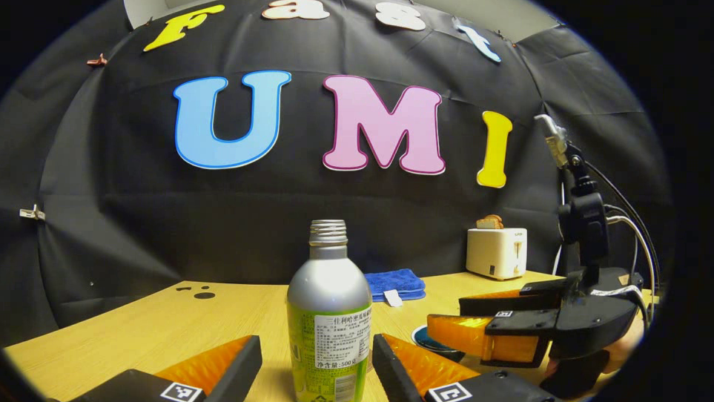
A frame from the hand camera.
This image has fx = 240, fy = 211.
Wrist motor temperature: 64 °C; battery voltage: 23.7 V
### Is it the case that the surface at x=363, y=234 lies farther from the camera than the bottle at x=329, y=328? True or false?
true

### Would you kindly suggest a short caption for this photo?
Robot gripper at work on a tabletop

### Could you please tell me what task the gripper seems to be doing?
Grasping a bottle

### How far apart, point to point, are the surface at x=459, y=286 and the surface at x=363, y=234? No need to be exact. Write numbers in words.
two hundred ninety-five millimetres

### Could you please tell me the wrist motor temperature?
64 °C

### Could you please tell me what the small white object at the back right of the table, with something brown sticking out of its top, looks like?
A toy toaster with bread

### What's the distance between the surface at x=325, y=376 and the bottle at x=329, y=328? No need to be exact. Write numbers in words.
forty-seven millimetres

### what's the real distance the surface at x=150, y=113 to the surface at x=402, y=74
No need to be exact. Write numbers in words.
six hundred ninety-six millimetres

